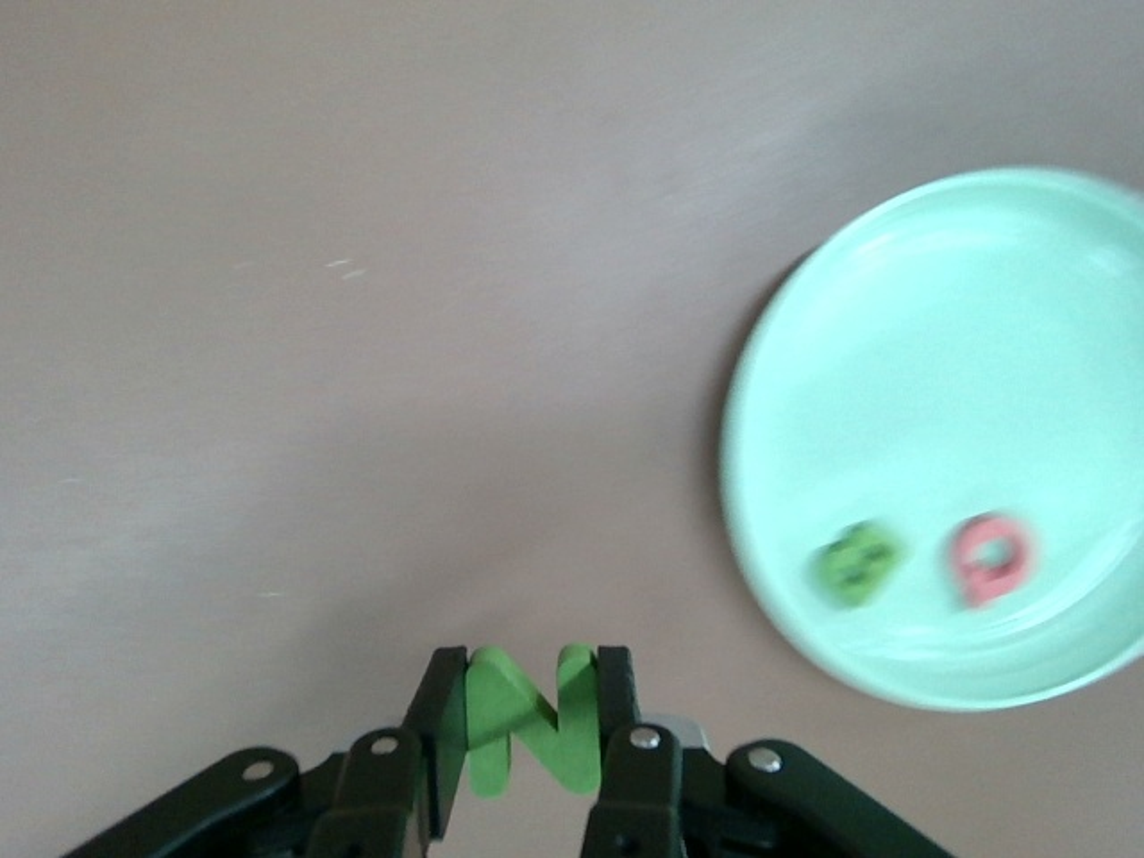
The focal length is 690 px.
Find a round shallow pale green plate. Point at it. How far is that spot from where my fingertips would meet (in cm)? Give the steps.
Where the fingertips would meet: pixel (530, 683), depth: about 16.4 cm
Round shallow pale green plate: pixel (939, 374), depth: about 27.0 cm
Forward = object depth - fingertip depth = 27.0 - 16.4 = 10.6 cm
Right of the fingertips: about 15.4 cm
Down from the fingertips: about -8.2 cm
Distance = sqrt(forward^2 + right^2 + down^2) = sqrt(10.6^2 + 15.4^2 + (-8.2)^2) = 20.4 cm
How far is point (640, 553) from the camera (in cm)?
27.5
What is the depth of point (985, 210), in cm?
25.3
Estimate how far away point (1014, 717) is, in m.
0.291
